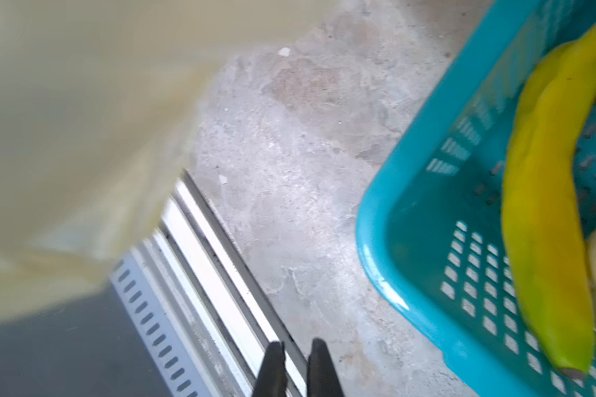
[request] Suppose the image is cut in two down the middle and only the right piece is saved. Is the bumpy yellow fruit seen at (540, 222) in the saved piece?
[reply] yes
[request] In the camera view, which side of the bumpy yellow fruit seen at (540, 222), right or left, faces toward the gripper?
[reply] left
